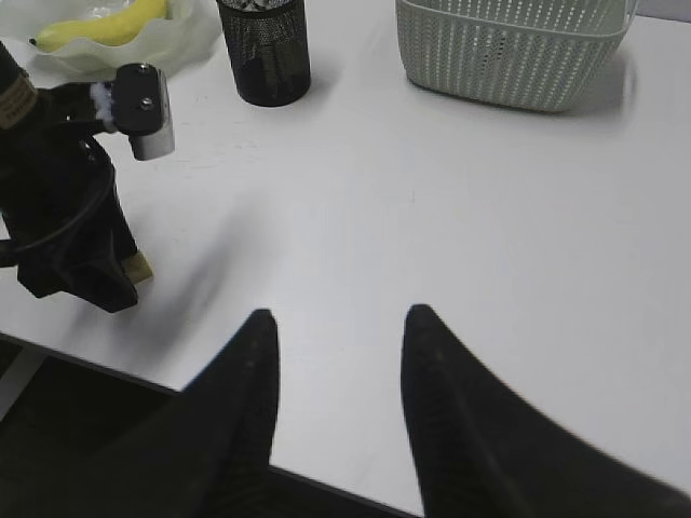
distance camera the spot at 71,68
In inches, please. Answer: 22 inches.
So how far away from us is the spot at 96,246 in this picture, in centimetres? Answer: 32 centimetres.
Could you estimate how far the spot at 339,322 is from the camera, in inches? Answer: 15 inches.
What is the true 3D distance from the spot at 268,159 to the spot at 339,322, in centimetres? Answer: 18 centimetres.
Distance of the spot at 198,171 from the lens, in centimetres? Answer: 47 centimetres.
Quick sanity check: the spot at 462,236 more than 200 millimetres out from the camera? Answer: Yes.
